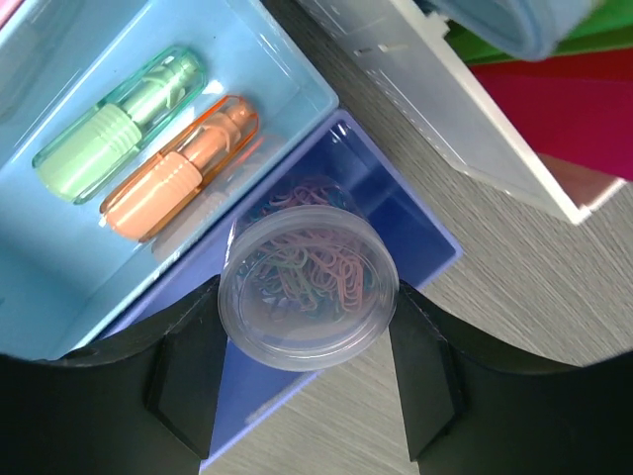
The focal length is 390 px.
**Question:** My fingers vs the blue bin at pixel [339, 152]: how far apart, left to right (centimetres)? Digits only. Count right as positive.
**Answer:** 1.3

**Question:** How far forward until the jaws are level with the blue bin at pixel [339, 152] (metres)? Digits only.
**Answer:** 0.074

